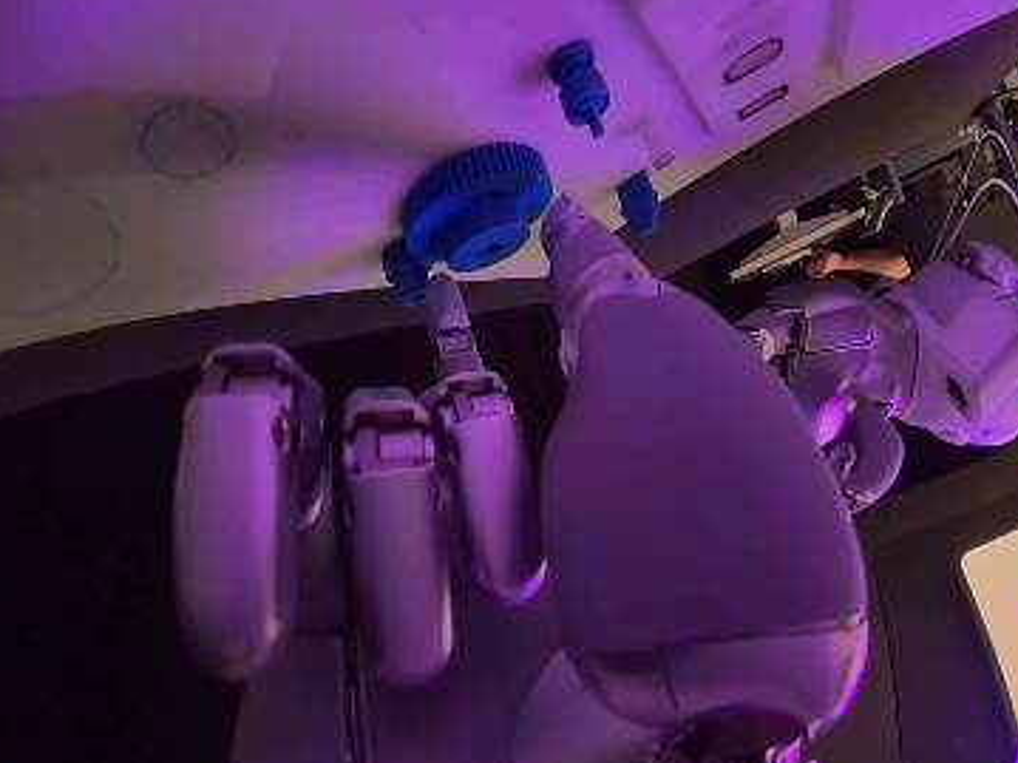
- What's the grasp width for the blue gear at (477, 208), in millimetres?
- Approximately 56 mm.
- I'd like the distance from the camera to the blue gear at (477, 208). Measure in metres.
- Depth: 0.130 m.
